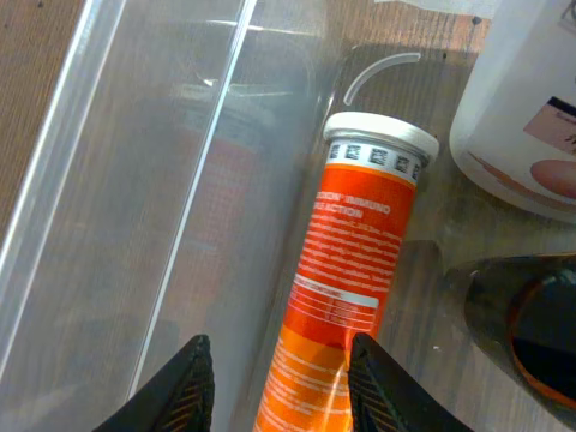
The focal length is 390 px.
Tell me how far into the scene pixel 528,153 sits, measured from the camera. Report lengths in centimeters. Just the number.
8.8
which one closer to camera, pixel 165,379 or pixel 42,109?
pixel 165,379
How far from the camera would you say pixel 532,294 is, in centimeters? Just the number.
7.0
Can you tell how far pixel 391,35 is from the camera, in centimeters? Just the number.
14.9
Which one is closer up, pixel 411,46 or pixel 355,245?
pixel 355,245
